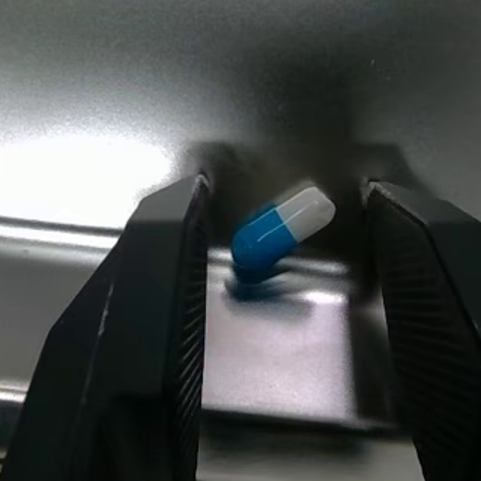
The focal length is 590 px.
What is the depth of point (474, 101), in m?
0.10
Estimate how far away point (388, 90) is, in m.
0.10
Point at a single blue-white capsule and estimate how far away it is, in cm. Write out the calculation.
Position in the image: (284, 227)
Endpoints: (235, 262), (324, 196)
Size in pixels = √((324 − 235)² + (262 − 196)²) = 111 px
True size ≈ 2.0 cm
Depth = focal length × true size / size in pixels = 590 × 2.0 / 111 = 10.6 cm
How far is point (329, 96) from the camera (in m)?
0.10
